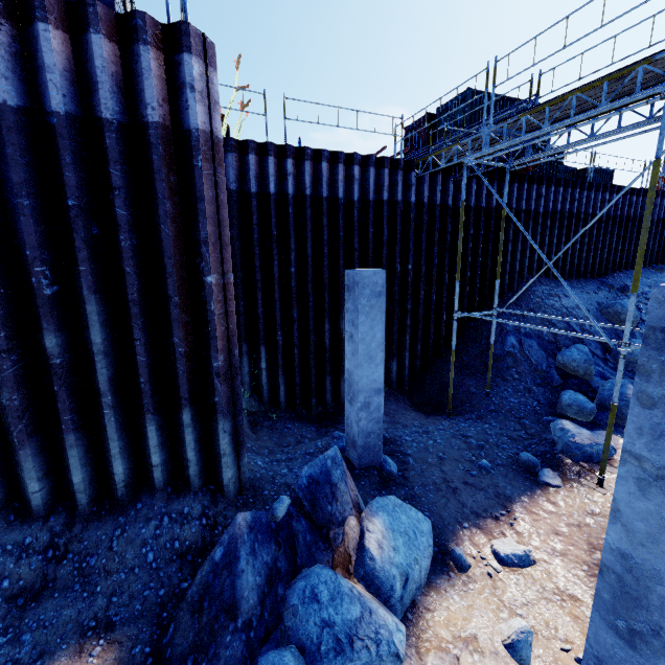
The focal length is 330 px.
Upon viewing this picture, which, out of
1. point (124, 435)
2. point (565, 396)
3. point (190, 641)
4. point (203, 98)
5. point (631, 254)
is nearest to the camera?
point (190, 641)

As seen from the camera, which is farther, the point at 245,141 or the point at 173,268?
the point at 245,141

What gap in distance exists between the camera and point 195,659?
359 cm

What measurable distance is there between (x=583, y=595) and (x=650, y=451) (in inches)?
150

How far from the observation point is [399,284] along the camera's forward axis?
11.2 metres

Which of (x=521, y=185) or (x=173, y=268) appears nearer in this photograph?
(x=173, y=268)

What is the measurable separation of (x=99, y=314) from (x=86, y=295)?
11.3 inches

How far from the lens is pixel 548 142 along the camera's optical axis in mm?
8046

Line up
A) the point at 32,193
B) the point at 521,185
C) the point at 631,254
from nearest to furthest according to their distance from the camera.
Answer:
1. the point at 32,193
2. the point at 521,185
3. the point at 631,254

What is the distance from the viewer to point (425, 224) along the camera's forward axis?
35.9 ft

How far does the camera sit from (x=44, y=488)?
4680 millimetres

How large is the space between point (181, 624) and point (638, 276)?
8084mm

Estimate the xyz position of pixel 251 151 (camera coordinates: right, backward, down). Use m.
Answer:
(-2.06, -8.50, -4.61)

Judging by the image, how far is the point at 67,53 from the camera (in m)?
3.97

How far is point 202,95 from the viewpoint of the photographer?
4.56 m

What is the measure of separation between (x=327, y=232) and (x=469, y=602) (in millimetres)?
8623

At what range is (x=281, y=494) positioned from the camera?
20.8 ft

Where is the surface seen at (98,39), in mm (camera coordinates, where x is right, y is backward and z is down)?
(-2779, -3977, -3488)

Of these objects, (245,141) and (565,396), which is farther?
(565,396)

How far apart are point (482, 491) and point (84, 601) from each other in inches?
263

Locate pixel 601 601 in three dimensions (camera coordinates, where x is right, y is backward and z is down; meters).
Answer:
(2.28, -2.83, 2.28)

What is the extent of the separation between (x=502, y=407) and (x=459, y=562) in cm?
604

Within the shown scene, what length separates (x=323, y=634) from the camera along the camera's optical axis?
328 cm
